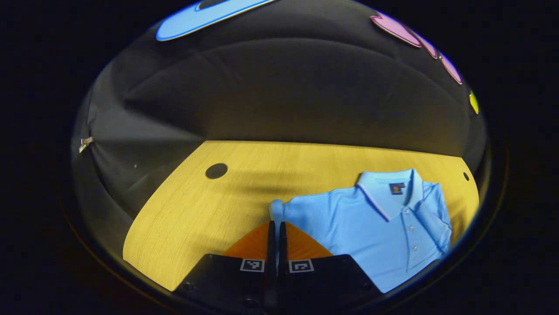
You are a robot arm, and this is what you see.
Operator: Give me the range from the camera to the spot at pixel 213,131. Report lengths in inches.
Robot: 13.0 in.
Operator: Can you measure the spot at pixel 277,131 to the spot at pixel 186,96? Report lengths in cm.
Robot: 23.2 cm.
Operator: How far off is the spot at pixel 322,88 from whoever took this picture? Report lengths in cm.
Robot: 19.5 cm.
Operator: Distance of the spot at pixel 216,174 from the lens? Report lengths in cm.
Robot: 27.1 cm.
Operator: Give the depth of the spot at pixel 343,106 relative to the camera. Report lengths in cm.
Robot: 21.9 cm.
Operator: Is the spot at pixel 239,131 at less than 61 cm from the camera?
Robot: Yes.
